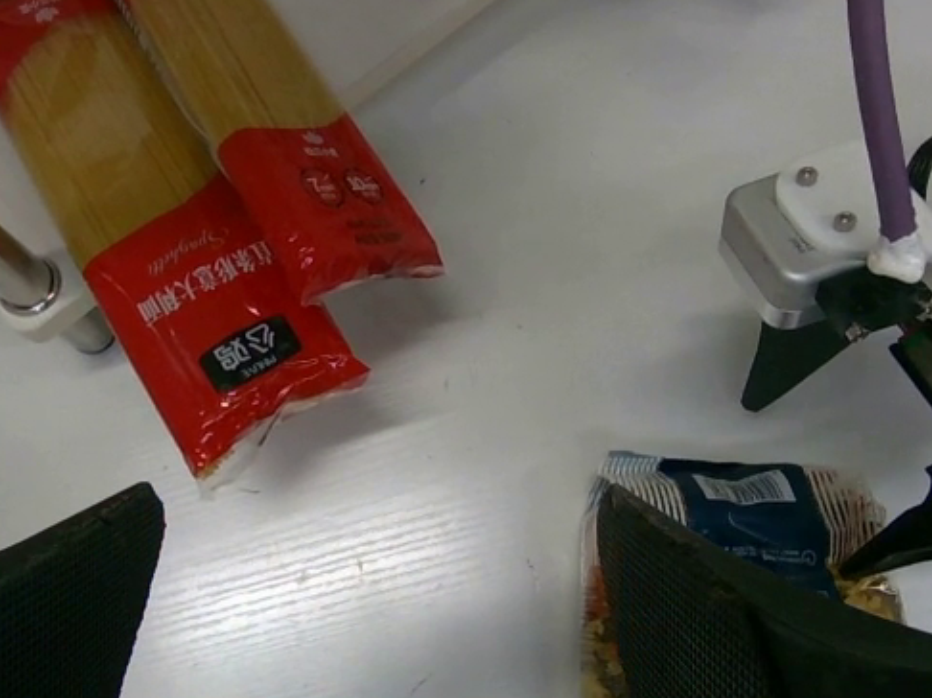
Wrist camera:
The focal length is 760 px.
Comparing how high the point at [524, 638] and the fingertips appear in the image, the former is lower.
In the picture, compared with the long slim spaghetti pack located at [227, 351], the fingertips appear lower.
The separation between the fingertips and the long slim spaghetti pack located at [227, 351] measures 176 millimeters.
